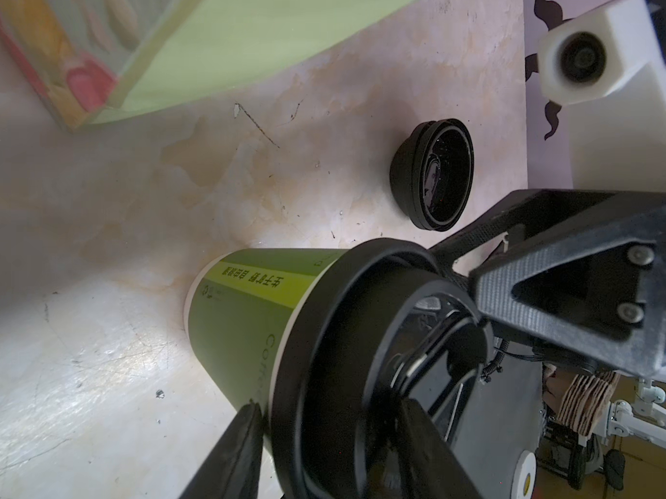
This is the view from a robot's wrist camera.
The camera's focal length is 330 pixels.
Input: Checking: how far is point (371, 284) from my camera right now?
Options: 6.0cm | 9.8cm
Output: 9.8cm
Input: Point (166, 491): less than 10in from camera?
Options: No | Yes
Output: Yes
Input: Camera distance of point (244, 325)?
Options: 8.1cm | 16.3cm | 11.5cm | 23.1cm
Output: 11.5cm
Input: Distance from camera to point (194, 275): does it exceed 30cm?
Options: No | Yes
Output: No
